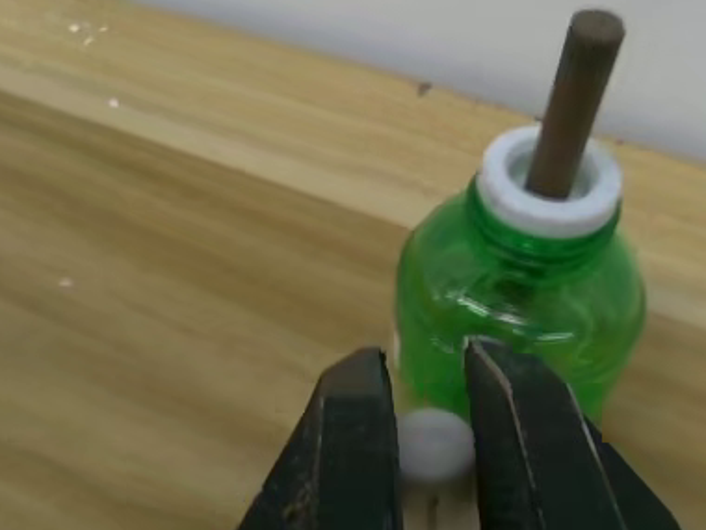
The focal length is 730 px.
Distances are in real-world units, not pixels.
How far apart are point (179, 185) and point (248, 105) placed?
0.03 metres

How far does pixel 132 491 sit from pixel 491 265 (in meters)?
0.08

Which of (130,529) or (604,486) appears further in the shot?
(130,529)

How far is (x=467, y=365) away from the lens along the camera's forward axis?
6.3 cm

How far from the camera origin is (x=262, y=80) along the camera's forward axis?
0.21 m

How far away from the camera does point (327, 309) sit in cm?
15.7

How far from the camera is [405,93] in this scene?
204 mm

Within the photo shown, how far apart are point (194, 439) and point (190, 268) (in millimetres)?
43

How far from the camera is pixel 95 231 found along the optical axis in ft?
0.57

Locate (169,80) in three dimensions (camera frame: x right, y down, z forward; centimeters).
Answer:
(-5.2, -5.2, 21.0)

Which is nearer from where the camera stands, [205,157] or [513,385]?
[513,385]

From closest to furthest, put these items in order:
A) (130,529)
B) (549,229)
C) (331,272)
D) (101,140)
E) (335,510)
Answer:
(335,510) → (549,229) → (130,529) → (331,272) → (101,140)

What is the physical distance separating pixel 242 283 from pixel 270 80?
0.07 m

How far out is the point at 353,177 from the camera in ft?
0.60

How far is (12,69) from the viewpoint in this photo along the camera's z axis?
0.22m

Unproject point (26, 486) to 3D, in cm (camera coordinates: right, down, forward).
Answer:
(-6.1, 4.1, 13.5)

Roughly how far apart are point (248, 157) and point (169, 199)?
0.02 m

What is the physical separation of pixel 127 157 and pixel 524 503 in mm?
155

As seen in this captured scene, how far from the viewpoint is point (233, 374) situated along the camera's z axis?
145 mm

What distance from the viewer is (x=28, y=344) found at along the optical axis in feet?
0.51

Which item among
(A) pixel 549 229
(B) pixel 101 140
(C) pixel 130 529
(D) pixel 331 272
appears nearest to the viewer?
(A) pixel 549 229

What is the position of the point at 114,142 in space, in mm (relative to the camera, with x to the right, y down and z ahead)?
(-64, -33, 196)

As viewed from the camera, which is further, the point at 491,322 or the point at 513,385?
the point at 491,322
